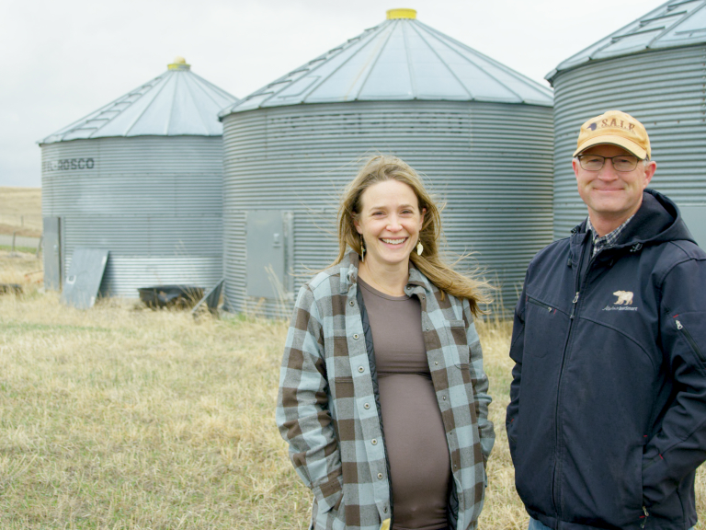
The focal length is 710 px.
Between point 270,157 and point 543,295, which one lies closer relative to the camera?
point 543,295

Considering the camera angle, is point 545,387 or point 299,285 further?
point 299,285

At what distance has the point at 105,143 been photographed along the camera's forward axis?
1547 cm

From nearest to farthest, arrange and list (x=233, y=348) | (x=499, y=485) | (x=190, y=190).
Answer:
(x=499, y=485), (x=233, y=348), (x=190, y=190)

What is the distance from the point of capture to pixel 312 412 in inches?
99.3

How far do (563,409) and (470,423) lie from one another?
1.19 feet

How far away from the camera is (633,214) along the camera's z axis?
238 centimetres

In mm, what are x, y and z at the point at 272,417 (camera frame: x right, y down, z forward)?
(-744, 1406, 6532)

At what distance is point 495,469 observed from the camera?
526 cm

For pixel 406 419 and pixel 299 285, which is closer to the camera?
pixel 406 419

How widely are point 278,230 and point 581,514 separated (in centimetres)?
938

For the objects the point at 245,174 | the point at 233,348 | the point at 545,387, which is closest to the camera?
the point at 545,387

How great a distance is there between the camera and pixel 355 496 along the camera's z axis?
2.47 metres

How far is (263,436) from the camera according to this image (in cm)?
591

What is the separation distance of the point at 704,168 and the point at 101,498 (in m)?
6.73

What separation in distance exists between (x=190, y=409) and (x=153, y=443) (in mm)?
878

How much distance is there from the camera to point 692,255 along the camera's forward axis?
224cm

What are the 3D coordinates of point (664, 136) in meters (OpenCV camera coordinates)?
(3.43, -1.42, 7.87)

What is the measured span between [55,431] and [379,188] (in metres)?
4.67

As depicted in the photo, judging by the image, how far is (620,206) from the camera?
93.6 inches

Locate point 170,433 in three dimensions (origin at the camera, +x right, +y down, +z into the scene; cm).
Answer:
(-157, 145, 605)

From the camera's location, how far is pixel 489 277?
35.3 ft

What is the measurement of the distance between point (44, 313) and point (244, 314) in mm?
4112
